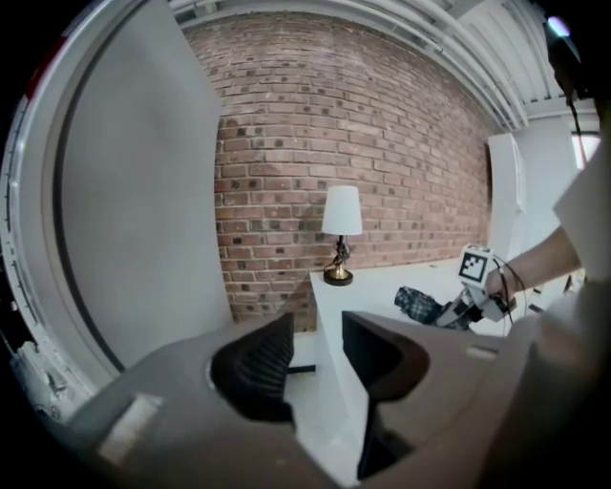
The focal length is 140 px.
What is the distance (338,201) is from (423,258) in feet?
2.346

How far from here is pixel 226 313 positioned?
52.6 centimetres

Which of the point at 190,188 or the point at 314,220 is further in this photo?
the point at 314,220

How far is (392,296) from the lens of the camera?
46.3 cm

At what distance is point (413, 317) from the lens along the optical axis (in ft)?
0.938

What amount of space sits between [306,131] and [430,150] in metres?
0.735

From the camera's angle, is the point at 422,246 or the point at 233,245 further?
the point at 422,246

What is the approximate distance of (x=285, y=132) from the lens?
515 millimetres

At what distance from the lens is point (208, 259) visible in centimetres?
43.3

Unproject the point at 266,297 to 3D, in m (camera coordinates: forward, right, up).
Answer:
(0.656, -0.220, -0.274)

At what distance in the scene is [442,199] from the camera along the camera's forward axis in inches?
28.02

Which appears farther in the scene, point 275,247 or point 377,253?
point 377,253

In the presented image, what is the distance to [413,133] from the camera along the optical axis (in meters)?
0.592

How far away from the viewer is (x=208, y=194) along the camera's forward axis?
427 mm

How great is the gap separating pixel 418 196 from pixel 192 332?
111.4cm

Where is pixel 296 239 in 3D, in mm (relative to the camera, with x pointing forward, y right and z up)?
(620, -68, 9)

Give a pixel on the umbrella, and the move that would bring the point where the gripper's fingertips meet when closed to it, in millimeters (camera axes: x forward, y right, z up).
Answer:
(419, 305), offset (173, 250, -101)

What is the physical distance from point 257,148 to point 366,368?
2.261 feet
